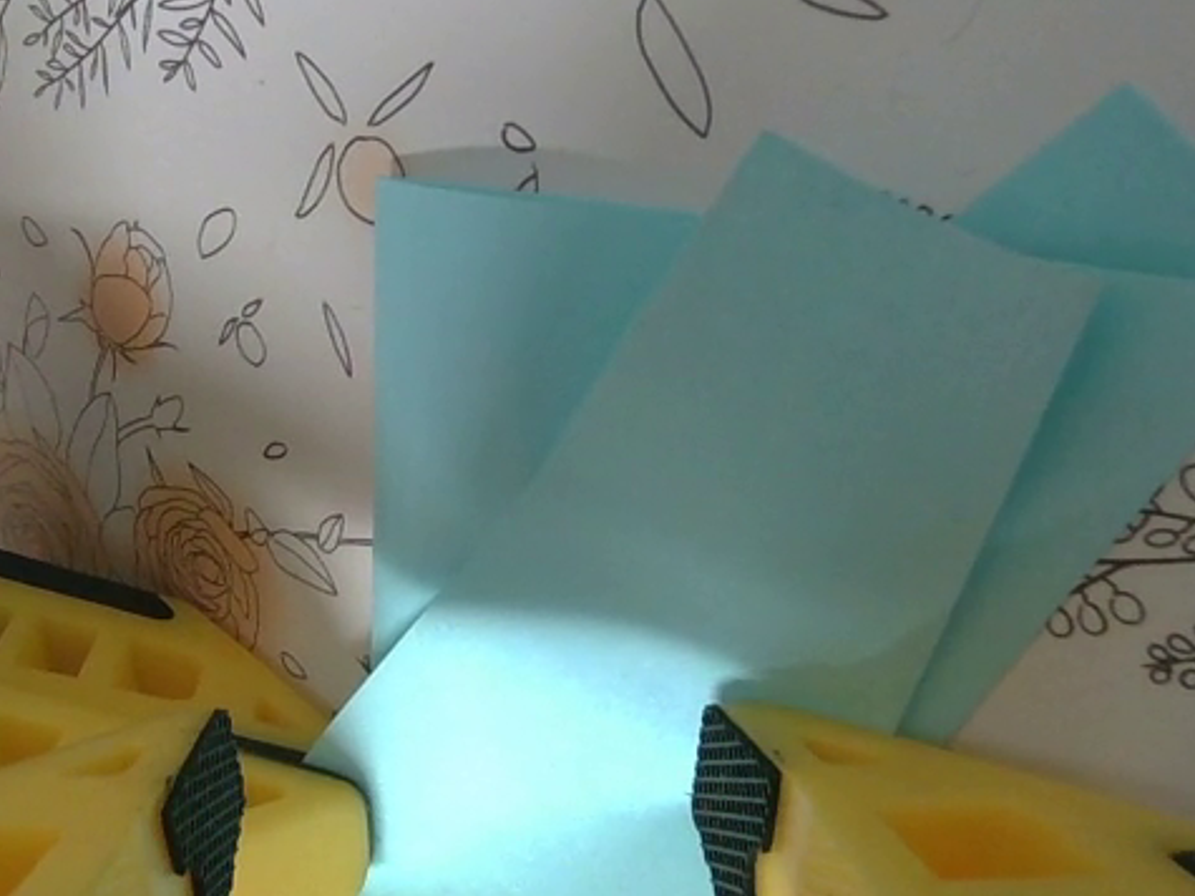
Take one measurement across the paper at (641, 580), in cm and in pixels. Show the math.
Actual size ~ 3.3 cm
Endpoints: (523, 497), (825, 711)
Size in pixels = sqrt((825 - 523)**2 + (711 - 497)**2) = 370 px
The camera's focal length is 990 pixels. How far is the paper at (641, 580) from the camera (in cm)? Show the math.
Distance = focal length * actual size / size in pixels = 990 * 3.3 / 370 = 8.8 cm
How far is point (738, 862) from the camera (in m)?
0.084
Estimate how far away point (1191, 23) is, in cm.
6.1
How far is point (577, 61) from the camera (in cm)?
8.6
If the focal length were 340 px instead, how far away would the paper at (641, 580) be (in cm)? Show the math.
Distance = focal length * actual size / size in pixels = 340 * 3.3 / 370 = 3.0 cm
